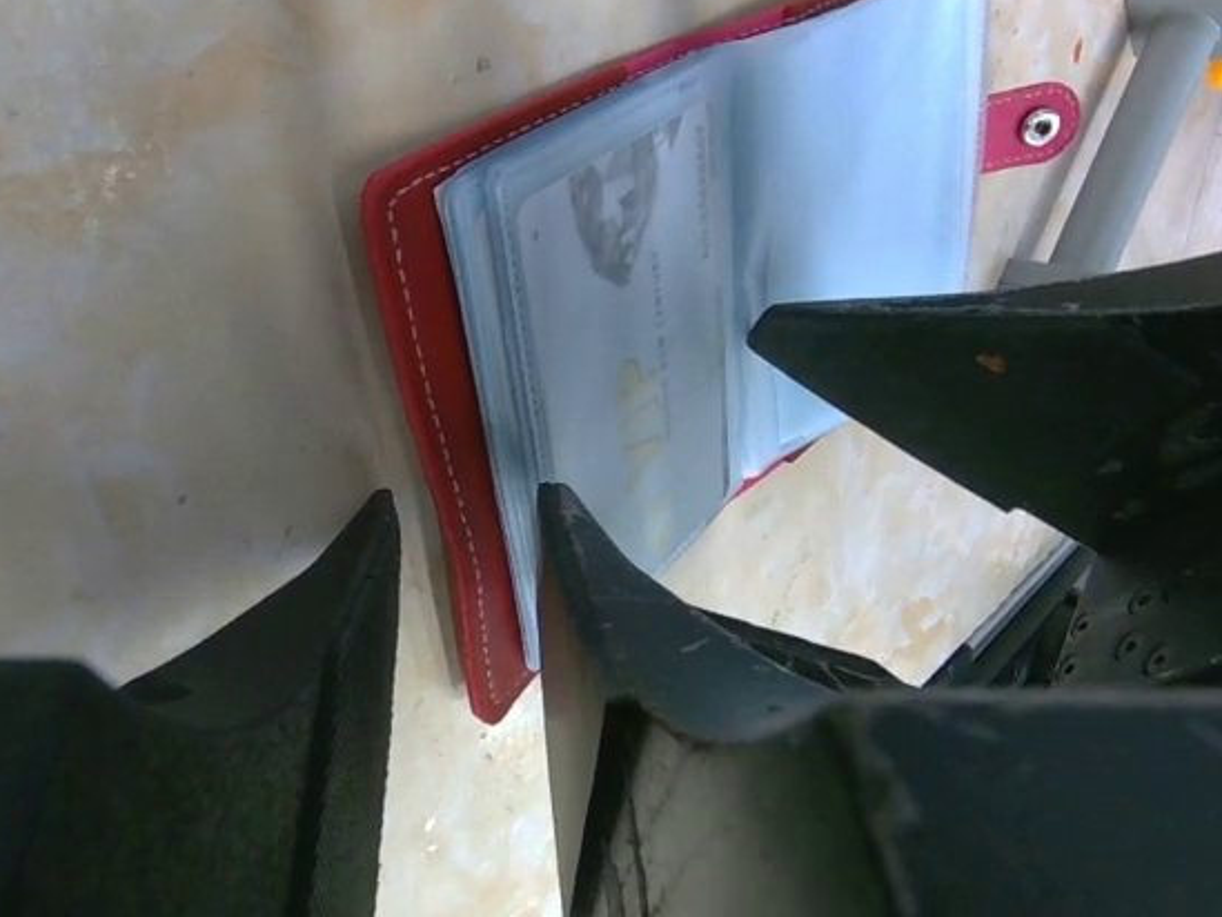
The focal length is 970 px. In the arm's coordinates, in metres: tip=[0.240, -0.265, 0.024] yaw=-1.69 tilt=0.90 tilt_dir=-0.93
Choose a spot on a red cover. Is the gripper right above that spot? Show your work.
Red cover: at (406, 250)
Spot straight below the gripper: (462, 503)
Error right in the picture ≈ -0.011 m
Error up in the picture ≈ 0.041 m
Picture right, in the arm's axes = (cos(yaw), sin(yaw)) = (cos(-1.69), sin(-1.69)) = (-0.119, -0.993)
Picture up, in the arm's axes = (-sin(yaw), cos(yaw)) = (0.993, -0.119)
Move = error right × picture right + error up × picture up = -0.011 × (-0.119, -0.993) + 0.041 × (0.993, -0.119) = (0.042, 0.006) m
New position = tip + move = (0.240, -0.265) + (0.042, 0.006) = (0.282, -0.259) m
Distance to move = √(0.042² + 0.006²) = 0.042 m
Lined up (within 0.02 m)? 0.042 ≥ 0.02, so no
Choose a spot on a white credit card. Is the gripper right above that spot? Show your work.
White credit card: at (624, 250)
Spot straight below the gripper: (462, 503)
Error right in the picture ≈ 0.033 m
Error up in the picture ≈ 0.036 m
Picture right, in the arm's axes = (cos(yaw), sin(yaw)) = (cos(-1.69), sin(-1.69)) = (-0.119, -0.993)
Picture up, in the arm's axes = (-sin(yaw), cos(yaw)) = (0.993, -0.119)
Move = error right × picture right + error up × picture up = 0.033 × (-0.119, -0.993) + 0.036 × (0.993, -0.119) = (0.032, -0.037) m
New position = tip + move = (0.240, -0.265) + (0.032, -0.037) = (0.272, -0.302) m
Distance to move = √(0.032² + (-0.037)²) = 0.049 m
Lined up (within 0.02 m)? 0.049 ≥ 0.02, so no
